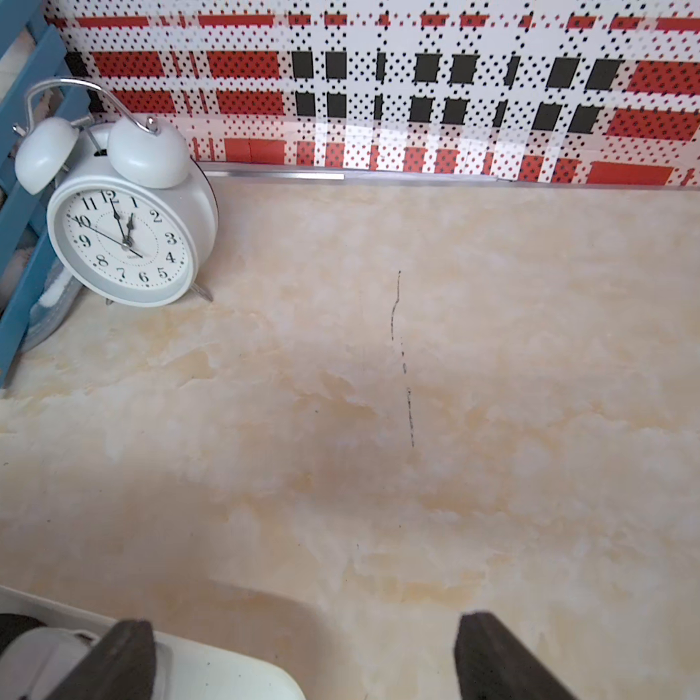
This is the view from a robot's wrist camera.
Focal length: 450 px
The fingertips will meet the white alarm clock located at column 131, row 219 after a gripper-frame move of 11.6 cm to the left, 5.1 cm up and 26.2 cm forward.
